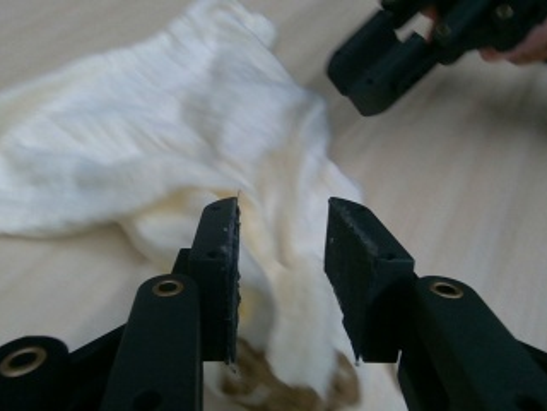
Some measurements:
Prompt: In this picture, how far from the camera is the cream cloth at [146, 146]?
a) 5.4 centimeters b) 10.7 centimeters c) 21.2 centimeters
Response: c

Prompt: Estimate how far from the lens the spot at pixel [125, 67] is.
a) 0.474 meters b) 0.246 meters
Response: b

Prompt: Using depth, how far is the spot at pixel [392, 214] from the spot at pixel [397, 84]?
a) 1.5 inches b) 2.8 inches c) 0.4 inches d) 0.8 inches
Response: b

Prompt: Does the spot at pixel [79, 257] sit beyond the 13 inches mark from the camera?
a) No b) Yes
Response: a

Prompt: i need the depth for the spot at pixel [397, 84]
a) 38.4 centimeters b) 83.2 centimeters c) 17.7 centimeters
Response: c

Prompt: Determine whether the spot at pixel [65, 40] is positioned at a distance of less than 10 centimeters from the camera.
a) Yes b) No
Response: b

